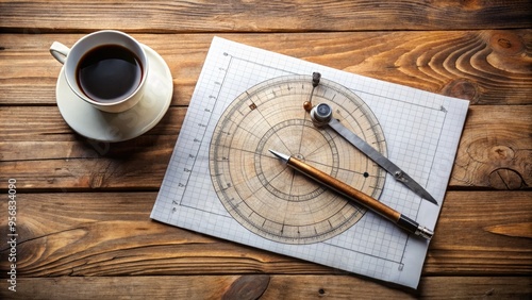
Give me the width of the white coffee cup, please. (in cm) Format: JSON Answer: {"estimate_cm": 11.1}
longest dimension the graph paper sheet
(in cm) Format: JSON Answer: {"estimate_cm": 30.9}
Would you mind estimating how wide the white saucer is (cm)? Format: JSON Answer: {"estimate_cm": 12.5}
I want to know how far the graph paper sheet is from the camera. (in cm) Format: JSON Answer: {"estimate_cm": 92.6}
